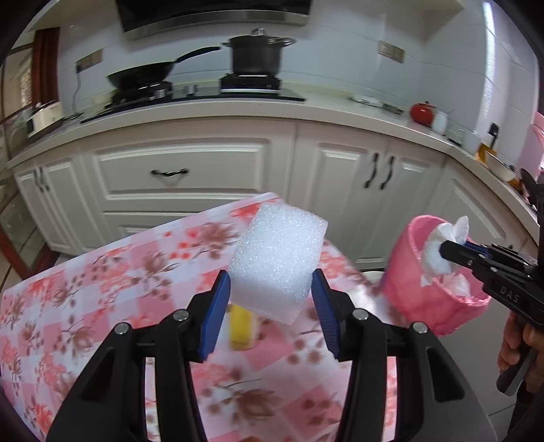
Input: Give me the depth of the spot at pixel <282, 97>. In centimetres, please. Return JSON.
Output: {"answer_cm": 50.4}
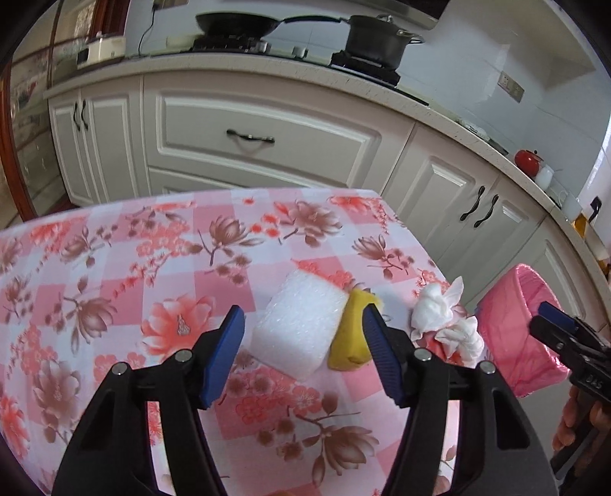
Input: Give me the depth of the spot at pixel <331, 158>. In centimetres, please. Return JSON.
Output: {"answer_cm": 54.9}
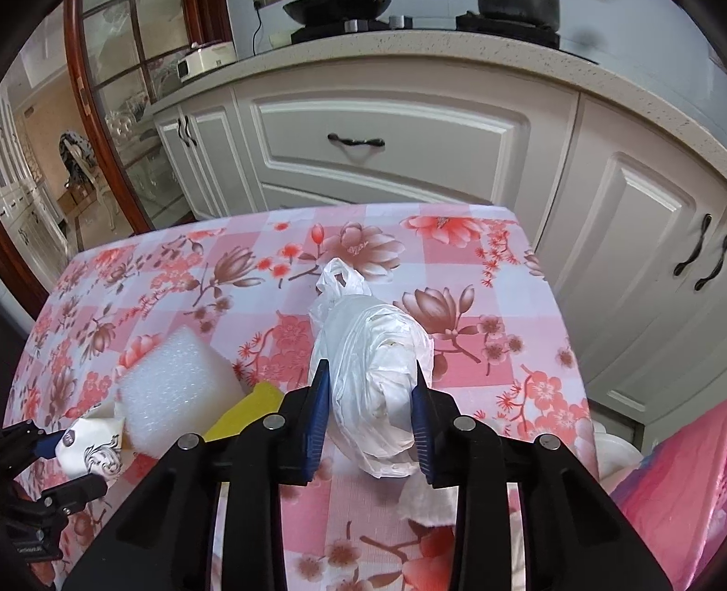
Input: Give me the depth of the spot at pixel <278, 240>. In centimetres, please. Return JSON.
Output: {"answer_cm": 28.2}
